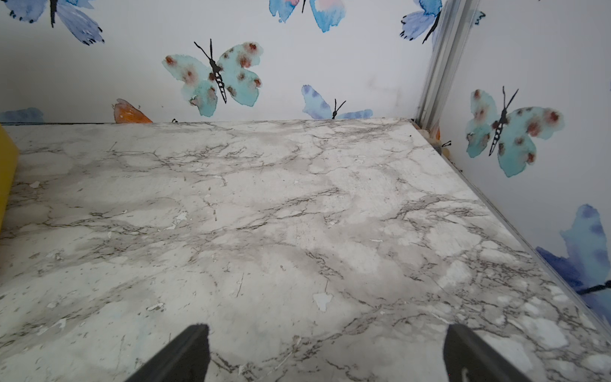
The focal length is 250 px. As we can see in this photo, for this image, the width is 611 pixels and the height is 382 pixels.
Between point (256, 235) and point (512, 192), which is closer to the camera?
point (256, 235)

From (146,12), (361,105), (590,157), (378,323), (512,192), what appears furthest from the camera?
(361,105)

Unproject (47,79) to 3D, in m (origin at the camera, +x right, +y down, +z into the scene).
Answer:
(-0.384, -0.154, 0.403)

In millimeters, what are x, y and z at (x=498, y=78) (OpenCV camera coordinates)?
(270, -146, 340)

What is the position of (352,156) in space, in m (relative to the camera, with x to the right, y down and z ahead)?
(0.070, -0.046, 0.363)

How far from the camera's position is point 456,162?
1.371 ft

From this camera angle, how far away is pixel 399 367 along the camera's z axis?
16.6 centimetres

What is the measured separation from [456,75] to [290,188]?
34.3 centimetres

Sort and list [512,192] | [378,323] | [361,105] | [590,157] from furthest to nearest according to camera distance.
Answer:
[361,105]
[512,192]
[590,157]
[378,323]

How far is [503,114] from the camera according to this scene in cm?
33.4

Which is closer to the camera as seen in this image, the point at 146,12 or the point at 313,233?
the point at 313,233

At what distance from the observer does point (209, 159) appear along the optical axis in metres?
0.345

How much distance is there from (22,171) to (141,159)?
122mm

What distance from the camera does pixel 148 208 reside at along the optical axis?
273mm

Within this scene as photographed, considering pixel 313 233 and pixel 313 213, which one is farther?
pixel 313 213

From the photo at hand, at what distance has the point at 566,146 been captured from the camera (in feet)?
0.863

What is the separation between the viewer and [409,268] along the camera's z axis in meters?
0.224

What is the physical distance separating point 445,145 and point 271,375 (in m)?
0.437

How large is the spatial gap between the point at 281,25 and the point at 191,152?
22.6cm

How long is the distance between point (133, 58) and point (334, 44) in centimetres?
31.1

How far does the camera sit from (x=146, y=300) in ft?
0.652

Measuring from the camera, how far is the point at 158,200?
0.928 ft

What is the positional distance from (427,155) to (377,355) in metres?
0.291
